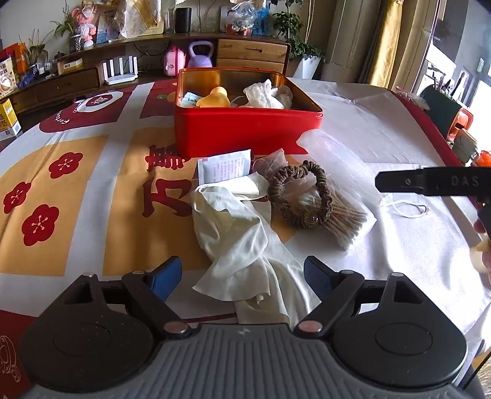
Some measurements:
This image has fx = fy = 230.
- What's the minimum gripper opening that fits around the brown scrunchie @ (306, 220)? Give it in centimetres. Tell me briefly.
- Measured across, the brown scrunchie @ (306, 220) comes to 5.2 centimetres.
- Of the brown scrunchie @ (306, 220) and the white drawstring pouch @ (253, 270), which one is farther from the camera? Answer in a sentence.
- Given the white drawstring pouch @ (253, 270) and the brown scrunchie @ (306, 220), the farther one from the lens is the brown scrunchie.
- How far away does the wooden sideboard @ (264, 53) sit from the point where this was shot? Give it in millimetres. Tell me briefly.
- The wooden sideboard @ (264, 53) sits 1326 millimetres from the camera.
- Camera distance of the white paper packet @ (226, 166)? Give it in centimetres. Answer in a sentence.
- Seen from the camera, the white paper packet @ (226, 166) lies at a depth of 19.5 centimetres.
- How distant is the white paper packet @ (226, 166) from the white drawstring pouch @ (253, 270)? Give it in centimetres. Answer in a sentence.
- The white drawstring pouch @ (253, 270) and the white paper packet @ (226, 166) sit about 9.1 centimetres from each other.
